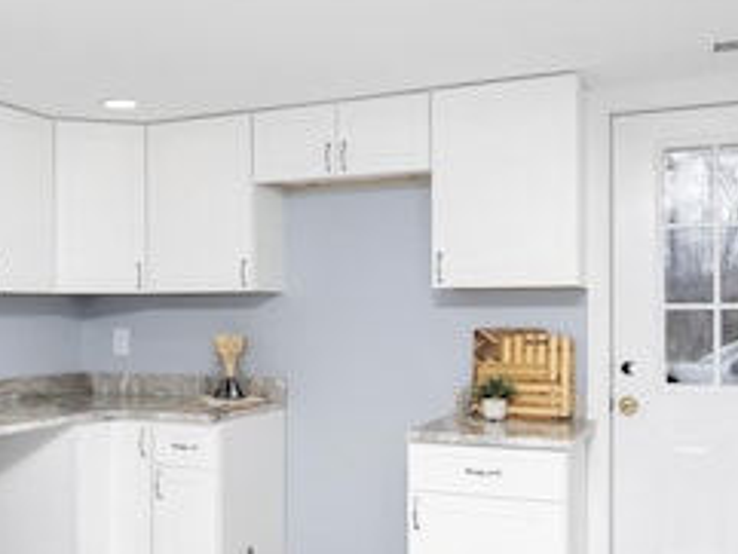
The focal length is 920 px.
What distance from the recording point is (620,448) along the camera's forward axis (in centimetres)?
361

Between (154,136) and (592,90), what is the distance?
1.82 m

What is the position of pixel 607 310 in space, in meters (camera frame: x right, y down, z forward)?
(0.88, 0.13, 3.62)

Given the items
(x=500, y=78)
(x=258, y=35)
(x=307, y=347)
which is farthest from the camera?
(x=307, y=347)

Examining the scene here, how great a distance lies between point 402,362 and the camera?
3908 mm

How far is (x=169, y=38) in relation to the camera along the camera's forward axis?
2.82 m

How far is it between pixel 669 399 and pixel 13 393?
274 centimetres

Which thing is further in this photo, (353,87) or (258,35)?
(353,87)

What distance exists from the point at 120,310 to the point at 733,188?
8.91ft

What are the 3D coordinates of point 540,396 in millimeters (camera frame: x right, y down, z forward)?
(627, 457, 3560)

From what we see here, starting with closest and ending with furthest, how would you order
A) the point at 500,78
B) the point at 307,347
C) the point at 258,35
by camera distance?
1. the point at 258,35
2. the point at 500,78
3. the point at 307,347

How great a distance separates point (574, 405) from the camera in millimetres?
3600

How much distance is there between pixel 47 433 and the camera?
355cm

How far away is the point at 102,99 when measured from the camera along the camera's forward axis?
3559mm

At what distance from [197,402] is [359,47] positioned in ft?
5.78

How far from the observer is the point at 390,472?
391 cm

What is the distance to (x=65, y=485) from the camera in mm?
3510

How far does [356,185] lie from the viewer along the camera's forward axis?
13.0ft

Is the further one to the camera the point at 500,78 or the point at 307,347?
the point at 307,347

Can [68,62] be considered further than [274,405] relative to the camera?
No

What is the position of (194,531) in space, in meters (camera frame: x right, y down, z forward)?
(-0.71, 1.02, 3.57)

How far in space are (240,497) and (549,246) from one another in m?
1.57

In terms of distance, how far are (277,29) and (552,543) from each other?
6.12 feet
